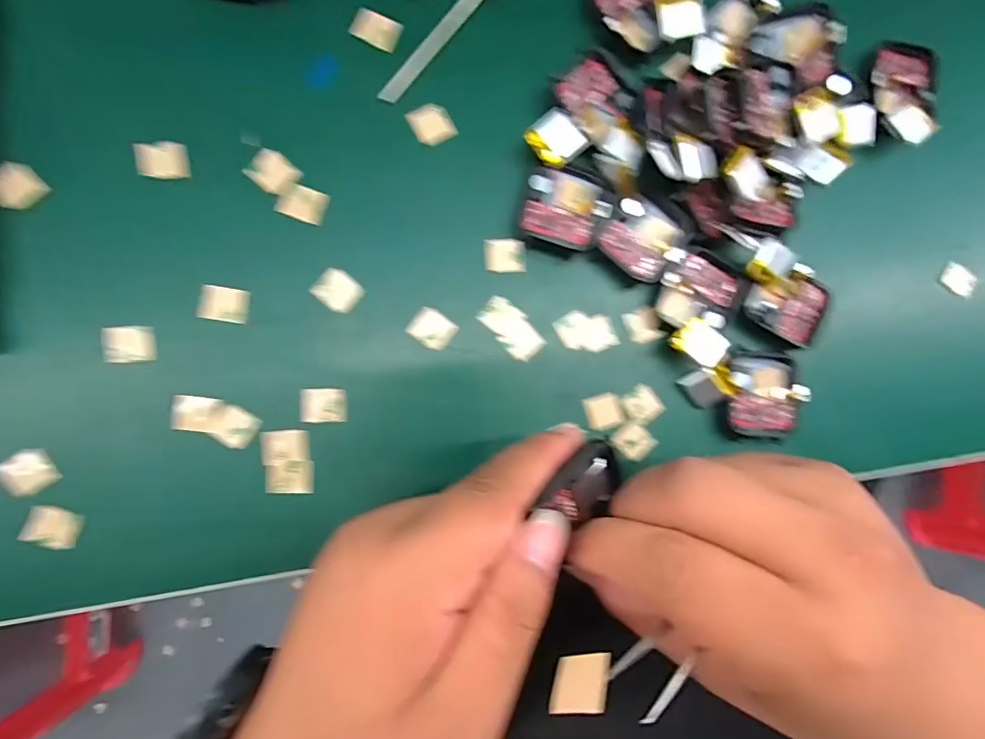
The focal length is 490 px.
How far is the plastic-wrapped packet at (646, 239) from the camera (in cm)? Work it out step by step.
Endpoints: (601, 226), (662, 271)
True size ≈ 3.8 cm
Size in pixels = sqrt((662 - 601)^2 + (271 - 226)^2) = 76 px
Depth = focal length * true size / size in pixels = 490 * 3.8 / 76 = 24.5 cm
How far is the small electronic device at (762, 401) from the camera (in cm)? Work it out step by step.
Endpoints: (769, 353), (769, 439)
True size ≈ 4.4 cm
Size in pixels = 439 - 353 = 86 px
Depth = focal length * true size / size in pixels = 490 * 4.4 / 86 = 25.1 cm
